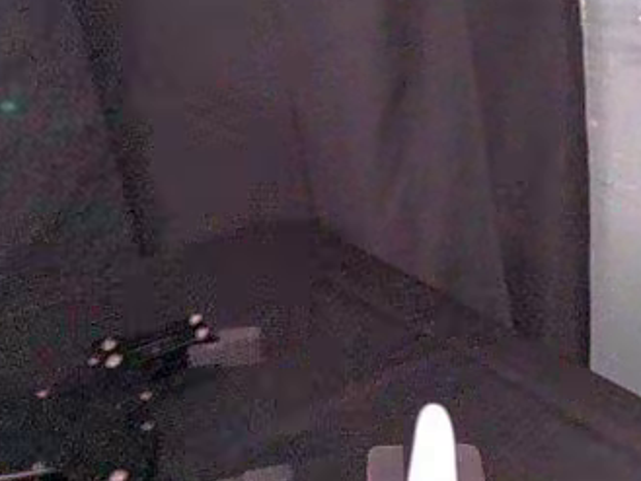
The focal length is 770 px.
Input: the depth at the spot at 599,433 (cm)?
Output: 45.9 centimeters from the camera.
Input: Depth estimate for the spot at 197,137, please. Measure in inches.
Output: Looks like 31.7 inches.
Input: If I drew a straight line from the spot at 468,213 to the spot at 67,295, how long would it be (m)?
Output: approx 0.444 meters
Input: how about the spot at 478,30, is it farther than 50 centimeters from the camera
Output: Yes
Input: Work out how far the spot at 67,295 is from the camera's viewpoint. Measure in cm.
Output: About 76.0 centimeters from the camera.
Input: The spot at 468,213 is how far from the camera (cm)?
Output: It's roughly 89.1 centimeters from the lens.
